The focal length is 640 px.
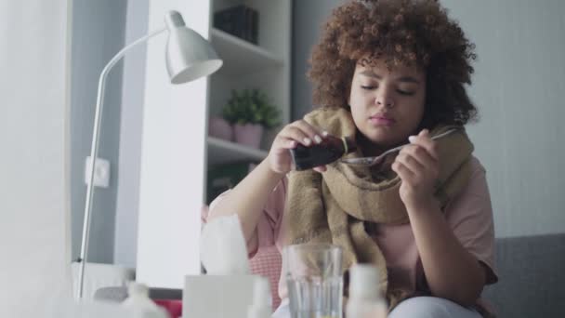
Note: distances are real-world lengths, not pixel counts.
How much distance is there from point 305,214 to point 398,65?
0.34 metres

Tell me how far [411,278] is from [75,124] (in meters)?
1.52

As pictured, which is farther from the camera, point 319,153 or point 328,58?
point 328,58

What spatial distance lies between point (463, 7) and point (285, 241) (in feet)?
4.27

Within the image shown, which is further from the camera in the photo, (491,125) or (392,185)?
(491,125)

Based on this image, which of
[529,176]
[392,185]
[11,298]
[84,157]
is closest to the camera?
[11,298]

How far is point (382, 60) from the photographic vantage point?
4.11ft

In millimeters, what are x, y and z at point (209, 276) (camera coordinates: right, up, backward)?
(-81, -130, -706)

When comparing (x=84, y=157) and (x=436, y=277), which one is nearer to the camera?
(x=436, y=277)

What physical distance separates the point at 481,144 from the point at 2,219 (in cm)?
147

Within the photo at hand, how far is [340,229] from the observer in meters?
1.18

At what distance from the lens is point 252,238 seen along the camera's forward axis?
1228 millimetres

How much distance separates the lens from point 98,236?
230 centimetres

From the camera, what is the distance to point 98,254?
7.52 ft

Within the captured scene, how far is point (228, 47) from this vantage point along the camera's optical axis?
242cm

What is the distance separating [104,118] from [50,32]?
132 cm

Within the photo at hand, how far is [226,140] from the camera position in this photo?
234 centimetres

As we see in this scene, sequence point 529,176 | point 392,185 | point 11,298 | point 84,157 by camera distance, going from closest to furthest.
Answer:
1. point 11,298
2. point 392,185
3. point 529,176
4. point 84,157

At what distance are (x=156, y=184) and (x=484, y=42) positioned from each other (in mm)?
1222

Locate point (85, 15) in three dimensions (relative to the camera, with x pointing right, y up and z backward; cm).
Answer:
(-73, 53, -235)

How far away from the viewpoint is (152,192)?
7.54 ft

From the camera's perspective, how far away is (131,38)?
2.46 m

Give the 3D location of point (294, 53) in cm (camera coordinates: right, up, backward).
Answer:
(5, 44, -266)
